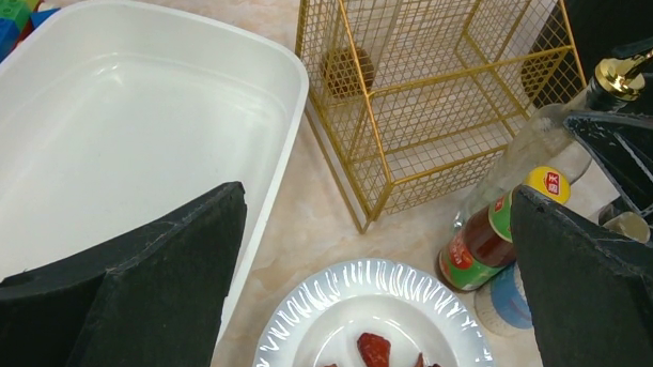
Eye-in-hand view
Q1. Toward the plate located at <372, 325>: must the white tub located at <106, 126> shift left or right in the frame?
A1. Right

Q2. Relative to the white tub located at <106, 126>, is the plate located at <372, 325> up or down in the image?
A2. Down

